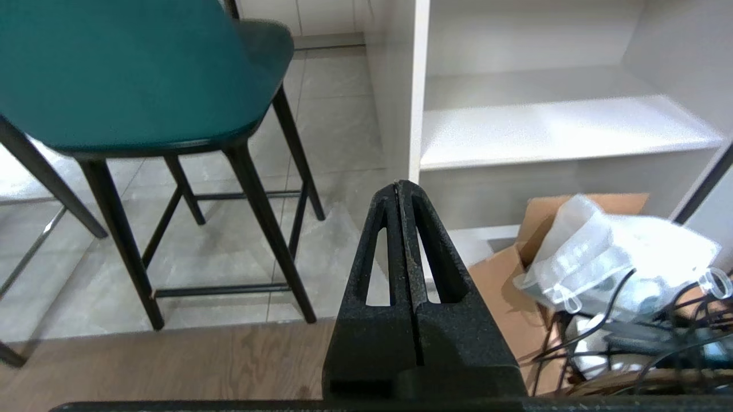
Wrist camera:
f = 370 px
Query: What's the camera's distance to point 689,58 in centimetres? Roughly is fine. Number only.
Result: 71
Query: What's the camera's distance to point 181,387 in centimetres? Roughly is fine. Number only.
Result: 84
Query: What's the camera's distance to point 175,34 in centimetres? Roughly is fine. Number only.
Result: 44
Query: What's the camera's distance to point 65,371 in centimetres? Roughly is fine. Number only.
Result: 88
